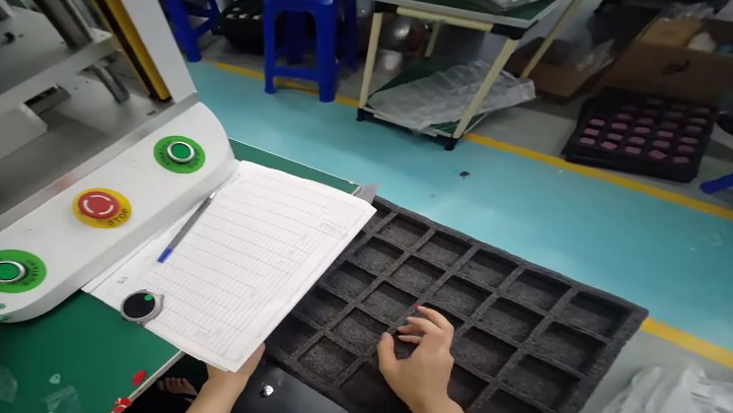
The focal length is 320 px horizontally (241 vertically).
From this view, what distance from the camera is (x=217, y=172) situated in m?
0.406

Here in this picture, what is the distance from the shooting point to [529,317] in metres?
0.482

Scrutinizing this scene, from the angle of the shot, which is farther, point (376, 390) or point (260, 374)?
point (260, 374)

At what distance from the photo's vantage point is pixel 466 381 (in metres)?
0.399

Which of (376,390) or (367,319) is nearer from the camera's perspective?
(376,390)

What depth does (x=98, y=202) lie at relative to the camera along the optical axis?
0.945 feet

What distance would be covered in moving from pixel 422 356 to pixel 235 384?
0.693ft

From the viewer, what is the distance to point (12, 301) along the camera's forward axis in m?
0.230

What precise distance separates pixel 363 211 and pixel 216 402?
1.084 feet

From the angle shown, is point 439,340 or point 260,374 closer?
point 439,340

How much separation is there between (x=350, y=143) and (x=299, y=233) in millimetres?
1090

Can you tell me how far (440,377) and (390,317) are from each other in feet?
0.410

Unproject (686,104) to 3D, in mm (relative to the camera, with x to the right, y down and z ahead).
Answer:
(939, -368, 1471)

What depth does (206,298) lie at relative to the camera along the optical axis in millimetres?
304

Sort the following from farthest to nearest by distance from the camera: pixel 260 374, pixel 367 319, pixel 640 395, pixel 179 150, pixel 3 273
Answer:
pixel 640 395, pixel 260 374, pixel 367 319, pixel 179 150, pixel 3 273

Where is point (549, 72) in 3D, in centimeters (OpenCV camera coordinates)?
(58.1, -57.3, 154.1)

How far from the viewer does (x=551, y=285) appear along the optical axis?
20.17 inches

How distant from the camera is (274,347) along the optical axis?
1.236 feet

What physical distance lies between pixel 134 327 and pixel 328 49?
60.82 inches

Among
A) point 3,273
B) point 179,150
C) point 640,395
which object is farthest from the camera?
point 640,395

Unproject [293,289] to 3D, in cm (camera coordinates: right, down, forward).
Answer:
(-7.6, 11.5, 32.9)

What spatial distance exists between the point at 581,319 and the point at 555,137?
1.194 meters

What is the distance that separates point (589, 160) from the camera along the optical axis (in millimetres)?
1455
